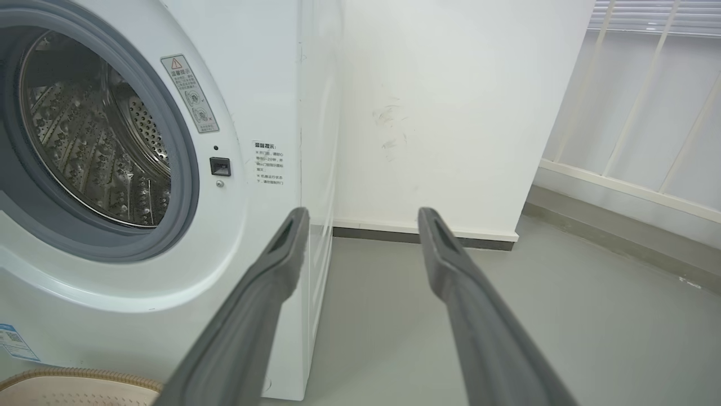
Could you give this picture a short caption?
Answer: Open gripper beside a white front-loading washer
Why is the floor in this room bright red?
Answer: It isn't red; the floor is grey.
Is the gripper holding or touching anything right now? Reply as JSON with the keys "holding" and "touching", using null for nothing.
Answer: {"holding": null, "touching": null}
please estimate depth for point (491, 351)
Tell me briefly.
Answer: From the lens, point (491, 351) is about 6.2 centimetres away.
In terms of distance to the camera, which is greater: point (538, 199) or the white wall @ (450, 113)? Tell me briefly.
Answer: Of the two, point (538, 199) and the white wall @ (450, 113), the farther is point (538, 199).
